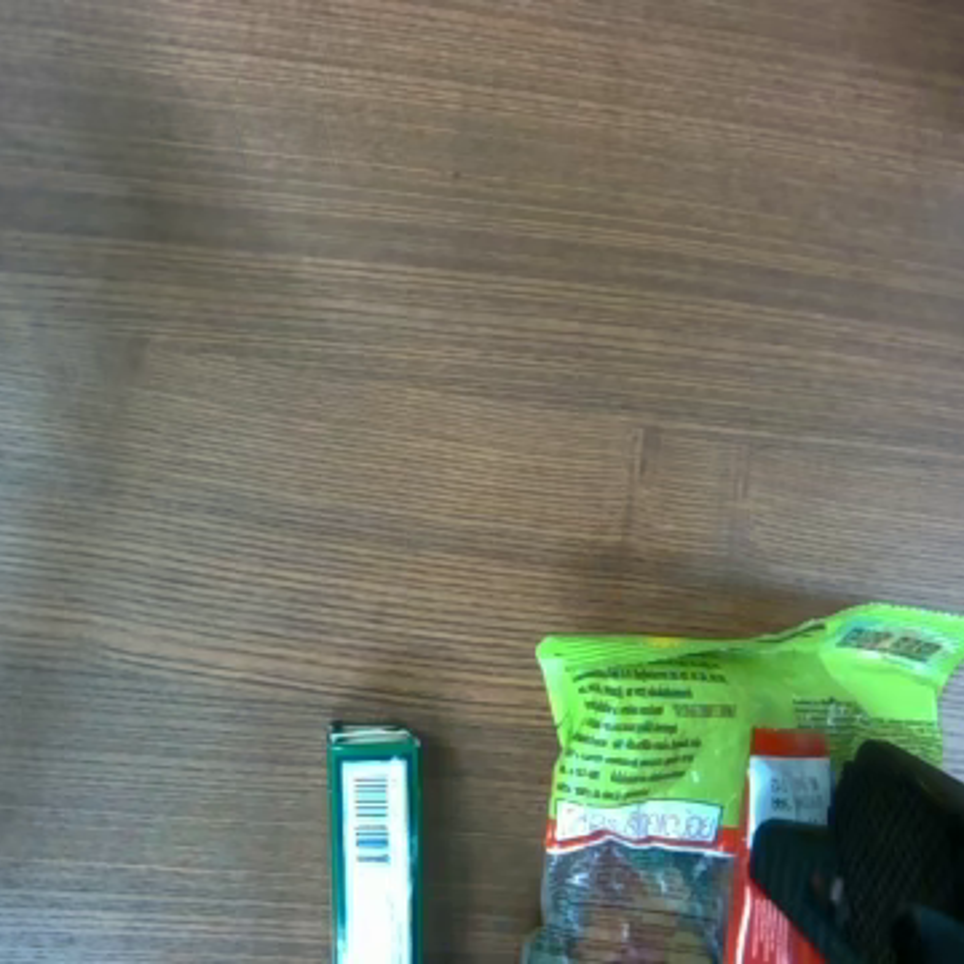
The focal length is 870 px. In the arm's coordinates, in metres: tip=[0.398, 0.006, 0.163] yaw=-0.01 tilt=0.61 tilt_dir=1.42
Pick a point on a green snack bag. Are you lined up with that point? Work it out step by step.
Green snack bag: pixel (660, 700)
Going straight down, the gripper lands at: (351, 674)
Error right in the image: about 0.084 m
Error up in the image: about -0.004 m
Image right, in the arm's axes = (cos(yaw), sin(yaw)) = (cos(-0.01), sin(-0.01)) = (1.000, -0.010)
Image up, in the arm's axes = (-sin(yaw), cos(yaw)) = (0.010, 1.000)
Move = error right * image right + error up * image up = 0.084 * (1.000, -0.010) + (-0.004) * (0.010, 1.000) = (0.084, -0.005) m
Goal = tip + move = (0.398, 0.006) + (0.084, -0.005) = (0.482, 0.001) m
Distance to move = sqrt(0.084^2 + (-0.005)^2) = 0.084 m
Lined up (within 0.02 m)? 0.084 >= 0.02, so no
